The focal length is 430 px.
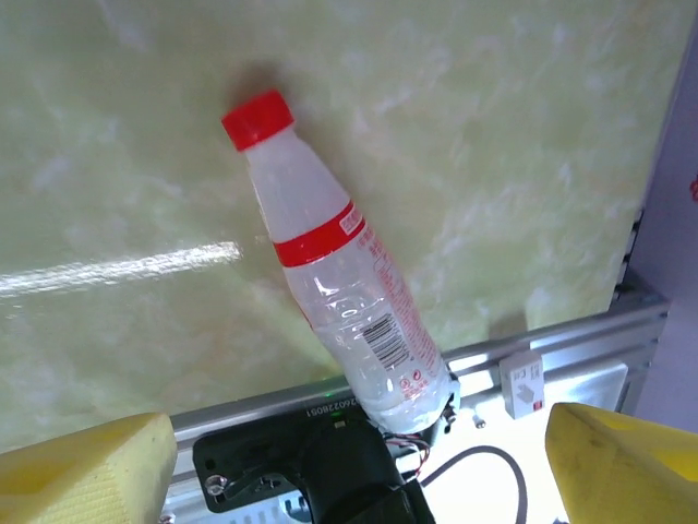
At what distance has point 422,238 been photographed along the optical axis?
10.65 inches

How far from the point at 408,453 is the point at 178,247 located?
24.4cm

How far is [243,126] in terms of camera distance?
184 millimetres

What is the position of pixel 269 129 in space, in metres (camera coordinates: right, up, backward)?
(-0.036, 0.058, -0.186)

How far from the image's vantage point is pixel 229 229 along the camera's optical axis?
0.751 feet

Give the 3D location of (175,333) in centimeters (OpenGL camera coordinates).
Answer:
(-10.2, -4.1, -24.5)

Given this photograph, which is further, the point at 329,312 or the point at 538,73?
the point at 538,73

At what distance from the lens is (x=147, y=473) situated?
79 millimetres

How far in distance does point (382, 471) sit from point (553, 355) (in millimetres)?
190

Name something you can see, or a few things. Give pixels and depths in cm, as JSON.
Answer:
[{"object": "red-capped bottle", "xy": [339, 296], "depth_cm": 21.2}, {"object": "bench", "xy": [491, 131], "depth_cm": 25.3}]

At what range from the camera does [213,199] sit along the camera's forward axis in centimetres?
21.9

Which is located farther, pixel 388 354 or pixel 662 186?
pixel 662 186

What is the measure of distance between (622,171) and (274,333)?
0.265 m

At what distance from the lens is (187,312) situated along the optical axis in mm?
241

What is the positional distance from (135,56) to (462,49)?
16.1 centimetres

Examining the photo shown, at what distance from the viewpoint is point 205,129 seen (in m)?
0.204

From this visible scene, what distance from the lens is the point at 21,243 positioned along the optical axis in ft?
0.656
